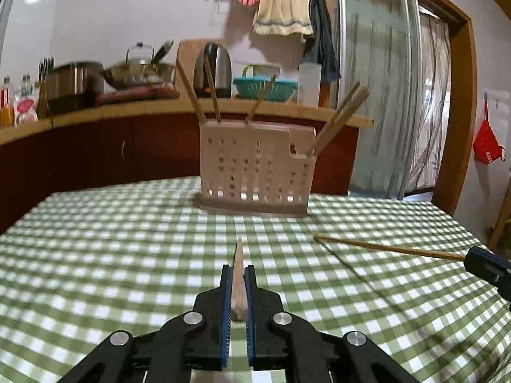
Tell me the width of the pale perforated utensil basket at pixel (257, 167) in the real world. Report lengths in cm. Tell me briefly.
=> About 17.8 centimetres, judging by the image.
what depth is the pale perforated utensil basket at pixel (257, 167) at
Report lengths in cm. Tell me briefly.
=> Close to 35.0 centimetres.
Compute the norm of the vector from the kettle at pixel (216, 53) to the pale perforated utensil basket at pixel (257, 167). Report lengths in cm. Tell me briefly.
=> About 61.4 centimetres.
